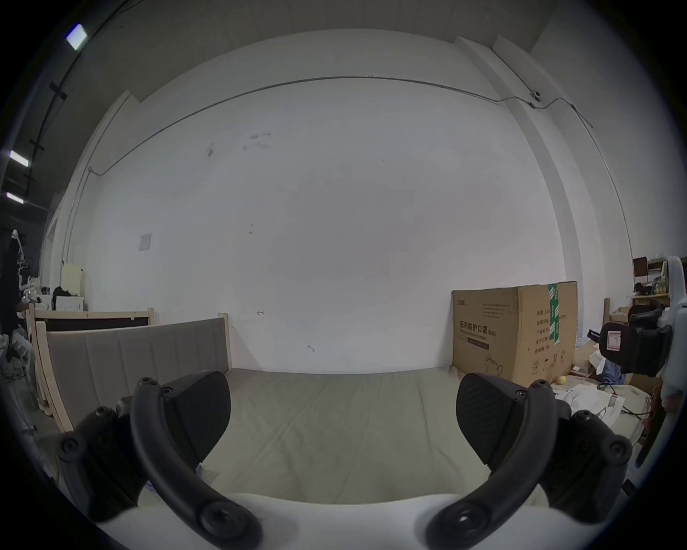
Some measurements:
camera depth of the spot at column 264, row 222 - 1.3 m
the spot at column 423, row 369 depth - 1.1 m
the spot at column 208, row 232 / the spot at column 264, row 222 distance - 0.5 m
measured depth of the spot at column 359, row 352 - 1.2 m
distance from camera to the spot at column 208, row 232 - 1.3 m
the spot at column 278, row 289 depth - 1.3 m
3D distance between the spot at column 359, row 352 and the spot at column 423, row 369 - 0.4 m
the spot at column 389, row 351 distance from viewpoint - 1.2 m
